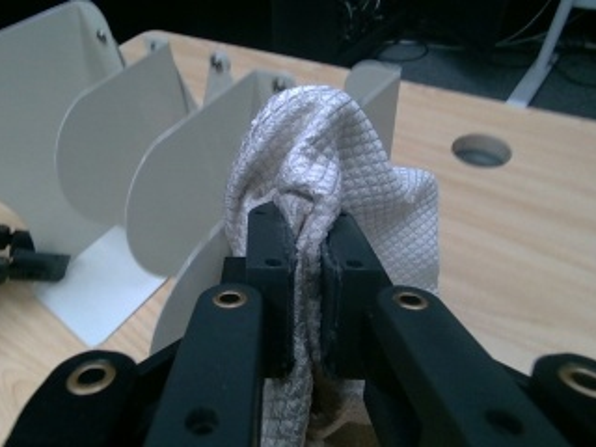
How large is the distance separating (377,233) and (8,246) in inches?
13.23

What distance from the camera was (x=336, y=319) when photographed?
80 millimetres

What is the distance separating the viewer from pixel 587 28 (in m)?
1.726

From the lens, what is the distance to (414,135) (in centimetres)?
40.5

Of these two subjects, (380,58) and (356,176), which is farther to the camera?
(380,58)

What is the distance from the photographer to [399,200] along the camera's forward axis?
131 mm

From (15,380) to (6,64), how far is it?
0.207 metres

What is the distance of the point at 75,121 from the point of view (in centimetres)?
20.0

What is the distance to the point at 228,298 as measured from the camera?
7.3 cm

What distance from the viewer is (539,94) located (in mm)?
1513

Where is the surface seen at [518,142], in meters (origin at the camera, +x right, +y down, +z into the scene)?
(0.200, -0.074, 0.386)

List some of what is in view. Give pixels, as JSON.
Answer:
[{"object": "white quilted cloth", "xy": [336, 176]}]

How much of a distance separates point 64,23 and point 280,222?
0.822ft

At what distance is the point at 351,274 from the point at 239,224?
54mm

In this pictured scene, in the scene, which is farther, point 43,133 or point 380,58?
point 380,58

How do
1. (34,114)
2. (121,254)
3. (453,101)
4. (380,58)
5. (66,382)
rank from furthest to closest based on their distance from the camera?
1. (380,58)
2. (453,101)
3. (121,254)
4. (34,114)
5. (66,382)

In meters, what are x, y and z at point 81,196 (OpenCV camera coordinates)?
(-0.122, -0.015, 0.217)

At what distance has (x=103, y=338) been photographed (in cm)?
27.6
